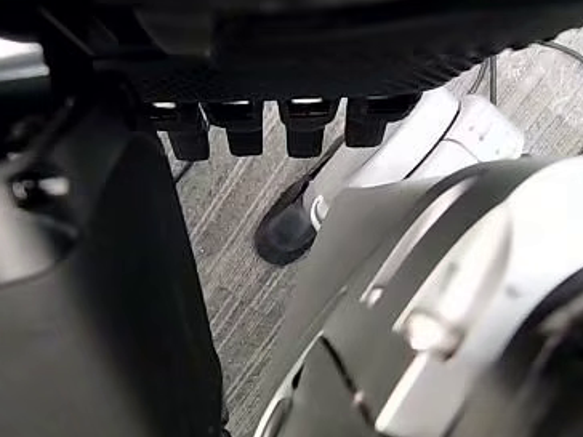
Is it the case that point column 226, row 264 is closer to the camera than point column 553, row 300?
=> No.
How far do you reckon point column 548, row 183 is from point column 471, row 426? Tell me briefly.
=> About 3.8 cm, straight-line.
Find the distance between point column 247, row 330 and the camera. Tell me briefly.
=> 64.7 cm or so.
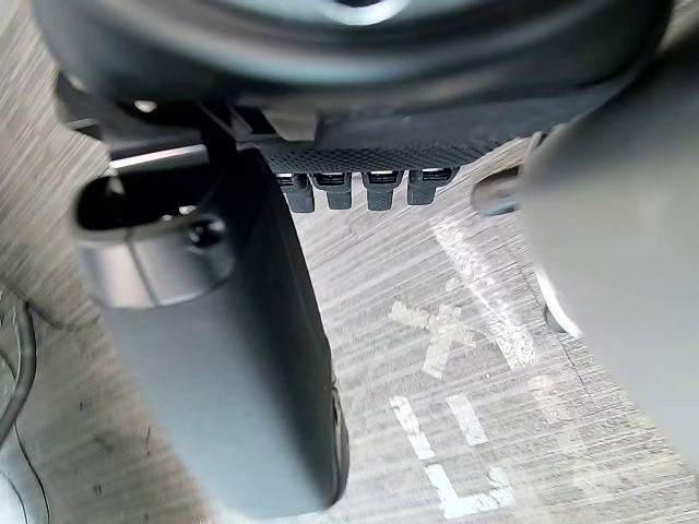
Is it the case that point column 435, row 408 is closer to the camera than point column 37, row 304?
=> Yes.
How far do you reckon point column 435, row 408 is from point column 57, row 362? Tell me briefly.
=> About 125.0 cm, straight-line.
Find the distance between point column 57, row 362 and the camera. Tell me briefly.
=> 111.9 cm or so.
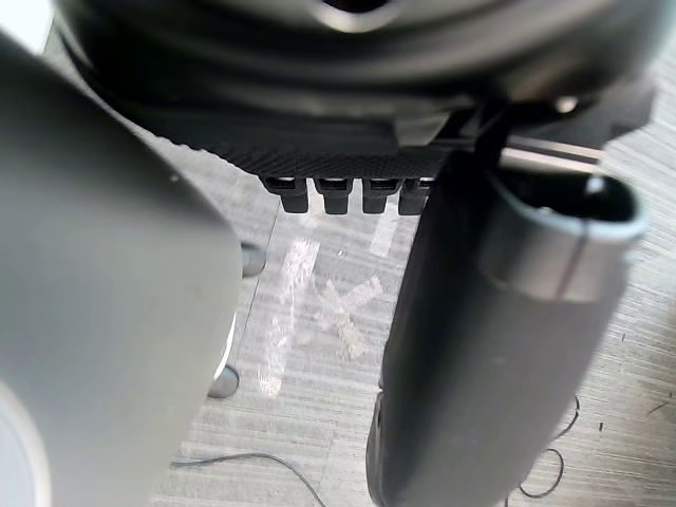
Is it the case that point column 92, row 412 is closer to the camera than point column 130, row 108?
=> No.
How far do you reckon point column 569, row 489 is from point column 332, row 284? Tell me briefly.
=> About 86.3 cm, straight-line.
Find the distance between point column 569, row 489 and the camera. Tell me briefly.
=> 84.5 cm or so.
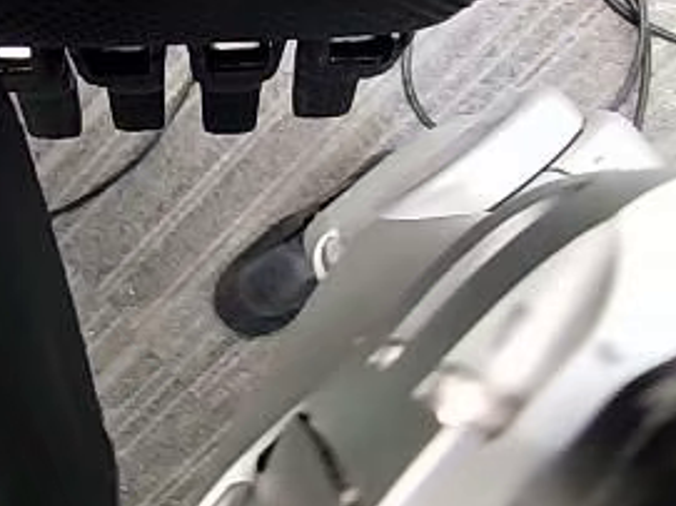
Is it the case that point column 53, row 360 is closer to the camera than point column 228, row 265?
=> Yes.
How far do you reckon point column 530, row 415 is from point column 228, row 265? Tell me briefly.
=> About 54.8 cm, straight-line.
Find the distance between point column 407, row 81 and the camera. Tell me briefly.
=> 61.9 cm or so.
